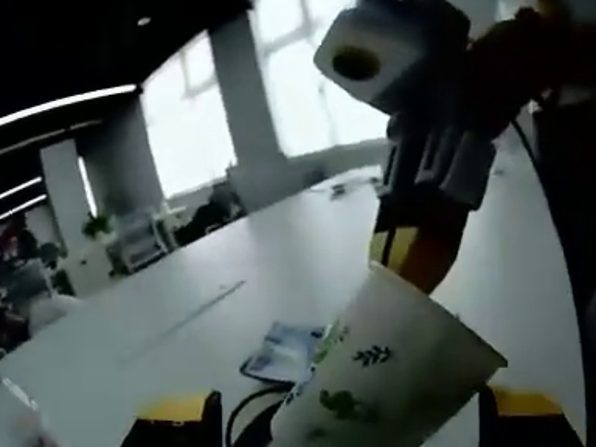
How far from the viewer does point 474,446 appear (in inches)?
6.61

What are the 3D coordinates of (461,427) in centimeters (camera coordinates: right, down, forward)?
(11.9, 15.2, 19.0)

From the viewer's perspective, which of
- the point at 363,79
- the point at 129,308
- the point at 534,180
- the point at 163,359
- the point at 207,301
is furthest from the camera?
the point at 534,180

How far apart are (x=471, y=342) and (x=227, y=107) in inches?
140.54

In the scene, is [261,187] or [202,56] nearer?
[261,187]

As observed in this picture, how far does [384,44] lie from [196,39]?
394.5cm

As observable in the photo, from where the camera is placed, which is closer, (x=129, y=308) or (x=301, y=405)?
(x=301, y=405)

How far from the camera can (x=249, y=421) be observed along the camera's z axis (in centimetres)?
26.6

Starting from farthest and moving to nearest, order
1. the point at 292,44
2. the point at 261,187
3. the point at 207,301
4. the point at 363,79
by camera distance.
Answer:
the point at 292,44, the point at 261,187, the point at 207,301, the point at 363,79

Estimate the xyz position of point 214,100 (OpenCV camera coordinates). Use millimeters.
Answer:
(-951, -1379, 3439)

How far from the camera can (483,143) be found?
125 millimetres

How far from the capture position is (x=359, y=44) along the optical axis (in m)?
0.15

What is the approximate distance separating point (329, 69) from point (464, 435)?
0.858 ft

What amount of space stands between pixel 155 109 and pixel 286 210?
373.2 centimetres

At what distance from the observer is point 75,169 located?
469.3 centimetres

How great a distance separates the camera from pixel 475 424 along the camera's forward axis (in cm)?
18.6

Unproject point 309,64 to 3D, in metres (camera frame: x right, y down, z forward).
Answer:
(0.066, -1.394, 2.656)

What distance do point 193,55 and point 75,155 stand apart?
3018mm

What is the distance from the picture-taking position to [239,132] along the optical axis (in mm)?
3333

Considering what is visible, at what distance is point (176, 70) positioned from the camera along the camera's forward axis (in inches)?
143.58

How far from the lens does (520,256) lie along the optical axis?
0.41 m

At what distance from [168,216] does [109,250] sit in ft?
2.37

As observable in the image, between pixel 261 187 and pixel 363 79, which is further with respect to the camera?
pixel 261 187
